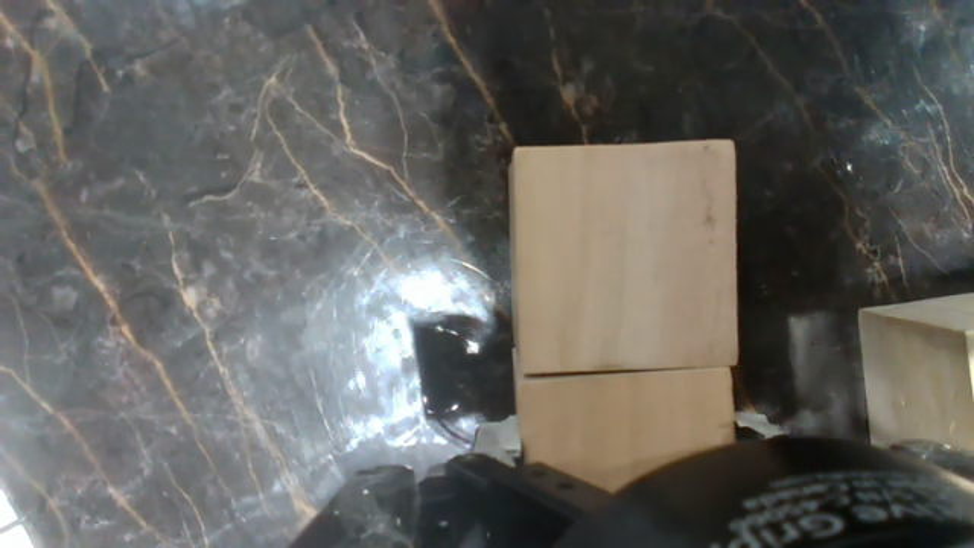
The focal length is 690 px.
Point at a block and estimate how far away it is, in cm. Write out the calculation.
Position in the image: (624, 219)
Edges: (621, 145), (629, 369)
Span in pixels = sqrt((629 - 621)^2 + (369 - 145)^2) = 224 px
True span ≈ 5.9 cm
Depth = focal length * true span / span in pixels = 690 * 5.9 / 224 = 18.2 cm
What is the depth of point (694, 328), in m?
0.184
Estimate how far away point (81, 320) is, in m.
0.237
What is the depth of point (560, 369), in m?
0.184
